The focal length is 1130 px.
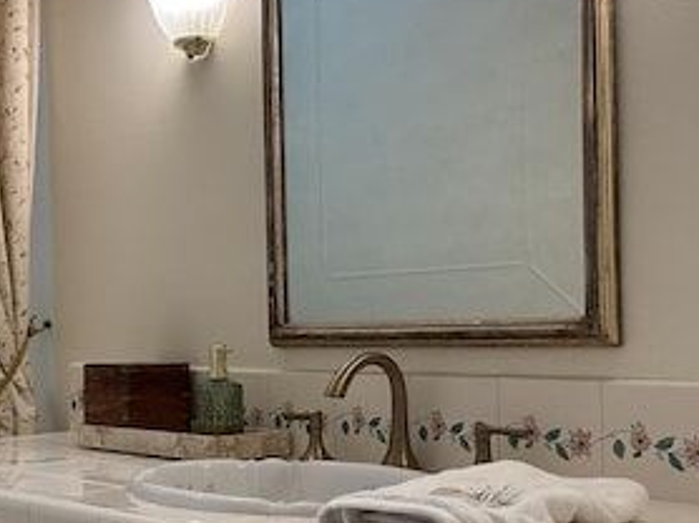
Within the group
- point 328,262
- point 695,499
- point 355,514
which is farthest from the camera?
point 328,262

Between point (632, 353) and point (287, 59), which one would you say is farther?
point (287, 59)

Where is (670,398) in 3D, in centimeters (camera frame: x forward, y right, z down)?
(140, 38, 17)

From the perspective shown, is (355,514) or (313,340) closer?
(355,514)

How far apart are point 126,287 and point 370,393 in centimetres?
66

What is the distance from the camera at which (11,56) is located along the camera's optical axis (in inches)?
87.0

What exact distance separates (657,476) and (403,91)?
67cm

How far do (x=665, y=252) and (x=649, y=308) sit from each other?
0.23 feet

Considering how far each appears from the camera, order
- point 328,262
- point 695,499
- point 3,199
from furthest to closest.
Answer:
point 3,199
point 328,262
point 695,499

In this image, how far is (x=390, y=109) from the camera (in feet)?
5.67

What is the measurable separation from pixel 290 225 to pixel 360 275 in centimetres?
17

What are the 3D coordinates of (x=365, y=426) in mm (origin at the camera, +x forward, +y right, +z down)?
(1725, 23, 251)

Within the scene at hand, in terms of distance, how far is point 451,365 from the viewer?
163cm

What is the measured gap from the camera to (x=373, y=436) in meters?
1.71

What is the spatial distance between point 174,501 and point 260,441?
17.6 inches

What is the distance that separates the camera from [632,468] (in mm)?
1423

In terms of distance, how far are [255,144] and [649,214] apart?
0.74m

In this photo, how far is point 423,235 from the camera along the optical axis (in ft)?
5.51

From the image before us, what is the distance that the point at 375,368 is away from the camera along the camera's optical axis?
1715 millimetres

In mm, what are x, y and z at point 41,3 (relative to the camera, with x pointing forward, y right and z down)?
(2372, -652, -545)

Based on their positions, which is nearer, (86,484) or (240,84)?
(86,484)

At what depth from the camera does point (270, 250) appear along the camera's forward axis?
1869 millimetres

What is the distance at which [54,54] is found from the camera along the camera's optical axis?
7.72ft
